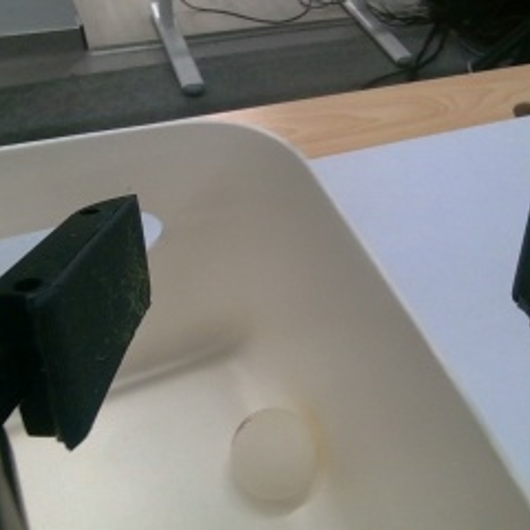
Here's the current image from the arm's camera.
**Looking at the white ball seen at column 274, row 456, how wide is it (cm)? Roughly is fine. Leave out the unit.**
4

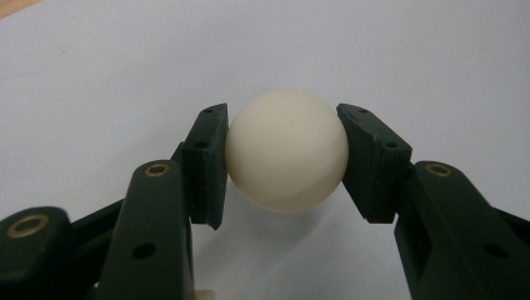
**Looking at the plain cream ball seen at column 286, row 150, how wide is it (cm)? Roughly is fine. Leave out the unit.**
4

